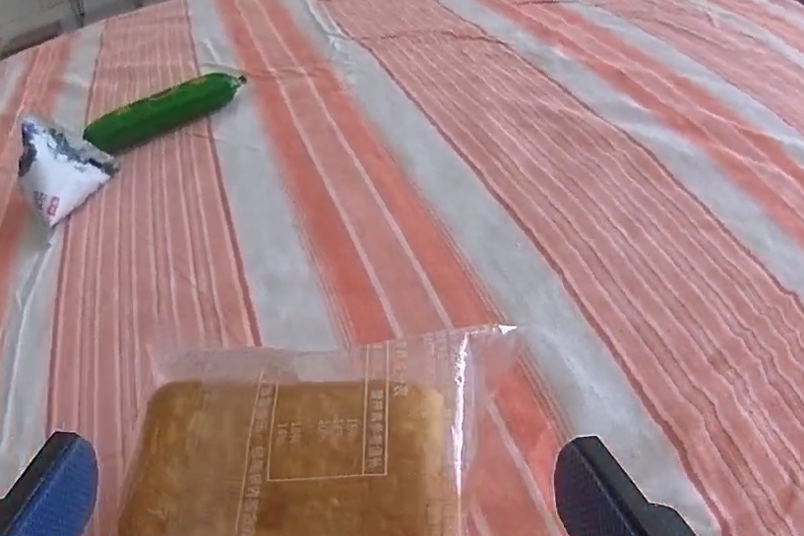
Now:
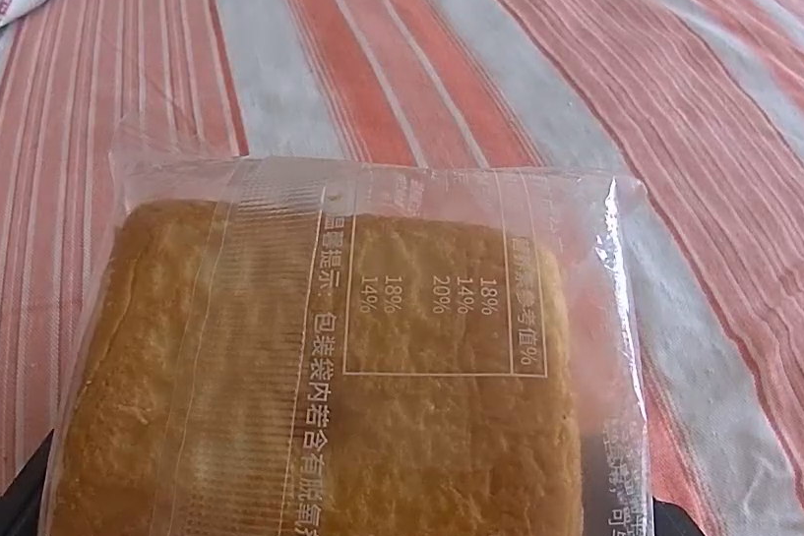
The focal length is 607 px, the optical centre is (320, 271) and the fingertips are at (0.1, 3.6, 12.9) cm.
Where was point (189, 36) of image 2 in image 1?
[206, 226]
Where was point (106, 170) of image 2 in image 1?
[145, 351]
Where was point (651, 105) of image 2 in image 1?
[593, 229]
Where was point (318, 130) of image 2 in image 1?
[310, 301]
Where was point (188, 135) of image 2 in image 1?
[210, 315]
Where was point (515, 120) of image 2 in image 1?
[469, 268]
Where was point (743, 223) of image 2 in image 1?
[675, 318]
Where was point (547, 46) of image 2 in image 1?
[501, 192]
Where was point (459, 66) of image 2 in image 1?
[423, 227]
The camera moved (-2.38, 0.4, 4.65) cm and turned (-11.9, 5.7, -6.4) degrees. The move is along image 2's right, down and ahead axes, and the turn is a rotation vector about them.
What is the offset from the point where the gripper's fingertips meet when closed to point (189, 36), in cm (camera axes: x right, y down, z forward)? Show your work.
Same point in image 1: (206, 226)
Lens distortion: too large to triangulate
Depth ≈ 20.4 cm
Right of the camera ≈ -4.7 cm
Down from the camera ≈ -8.5 cm
Offset = (right, down, depth) - fingertips = (-4.7, -8.5, 20.4) - (0.1, 3.6, 12.9) = (-4.8, -12.1, 7.5) cm
Between the fingers? no
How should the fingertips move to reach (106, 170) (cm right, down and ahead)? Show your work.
Same point in image 1: (145, 351)
Lens distortion: too large to triangulate
Depth ≈ 16.6 cm
Right of the camera ≈ -6.2 cm
Down from the camera ≈ -2.9 cm
Offset = (right, down, depth) - fingertips = (-6.2, -2.9, 16.6) - (0.1, 3.6, 12.9) = (-6.3, -6.5, 3.7) cm
Between the fingers? no
